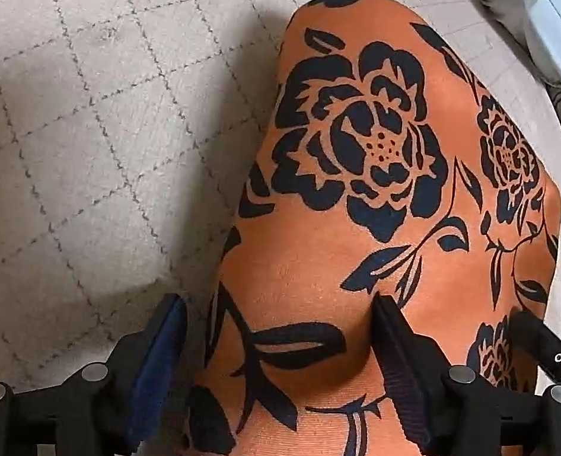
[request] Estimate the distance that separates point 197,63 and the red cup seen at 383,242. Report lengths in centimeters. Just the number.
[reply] Not in view.
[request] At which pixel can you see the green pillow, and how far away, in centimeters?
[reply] Can't see any green pillow.
[request] What's the 3D distance point 378,158 to point 207,223 in centimeters? Just the number.
[reply] 7.4
[request] What is the distance between the camera and the checked bed cover seen at 15,66 in centimeters? Just the number.
[reply] 11.2
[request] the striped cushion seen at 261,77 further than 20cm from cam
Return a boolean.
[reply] Not in the image.
[request] What's farther from the viewpoint: point 9,314 or point 159,13?
[reply] point 159,13
